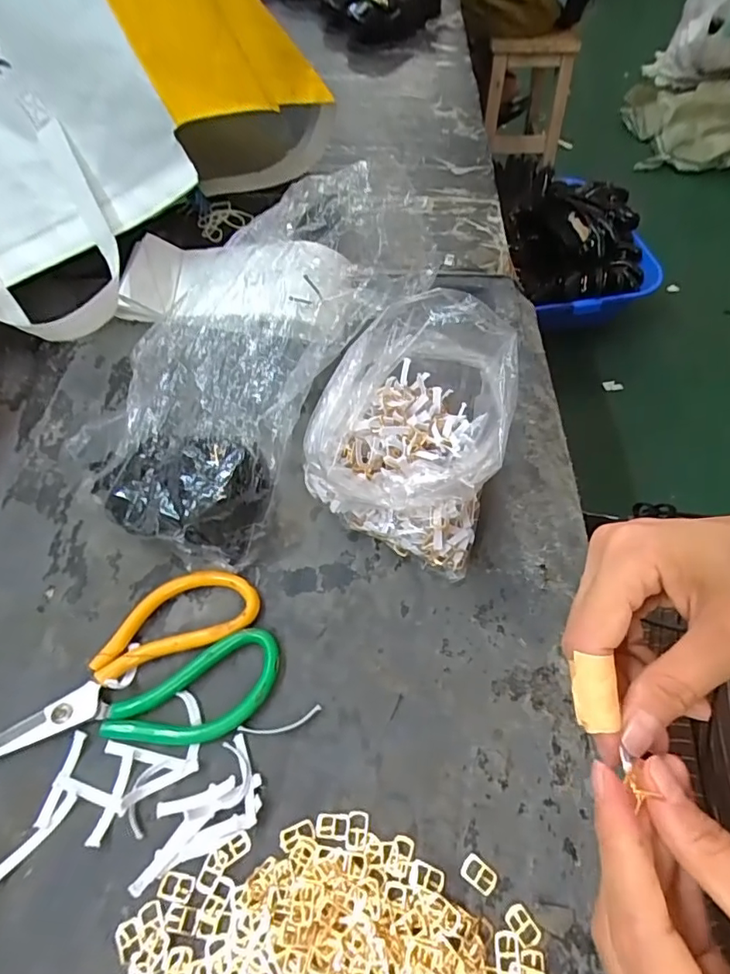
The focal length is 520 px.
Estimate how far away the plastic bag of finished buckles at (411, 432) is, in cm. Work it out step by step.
Edge pixels: (457, 290), (370, 536)
Real span ≈ 18.0 cm
Span in the image = √((457 − 370)² + (536 − 290)²) = 261 px
Distance = focal length × real span / span in the image = 520 × 18.0 / 261 = 35.9 cm
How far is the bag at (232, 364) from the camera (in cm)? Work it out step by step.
Edge pixels: (369, 168), (125, 529)
Real span ≈ 31.2 cm
Span in the image = √((369 − 125)² + (529 − 168)²) = 436 px
Distance = focal length × real span / span in the image = 520 × 31.2 / 436 = 37.2 cm
